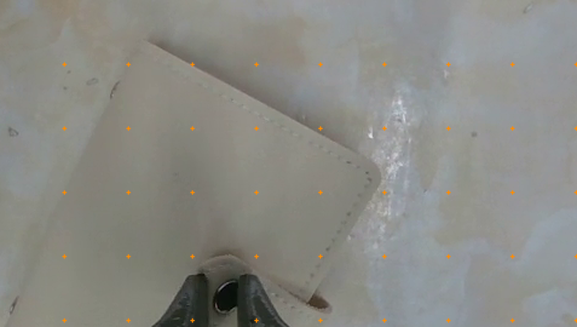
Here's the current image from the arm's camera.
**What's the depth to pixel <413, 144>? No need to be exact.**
16cm.

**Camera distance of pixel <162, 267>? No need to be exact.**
16cm.

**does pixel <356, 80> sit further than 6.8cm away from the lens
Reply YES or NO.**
YES.

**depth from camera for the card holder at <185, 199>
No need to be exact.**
15cm.

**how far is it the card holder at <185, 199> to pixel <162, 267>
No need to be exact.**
2cm.

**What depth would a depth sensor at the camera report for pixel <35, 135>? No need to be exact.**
15cm.

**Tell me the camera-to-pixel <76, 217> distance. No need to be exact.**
15cm.

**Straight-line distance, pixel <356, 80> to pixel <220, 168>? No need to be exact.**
5cm.

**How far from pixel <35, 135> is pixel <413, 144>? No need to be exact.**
11cm.

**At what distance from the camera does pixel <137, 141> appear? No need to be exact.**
15cm.

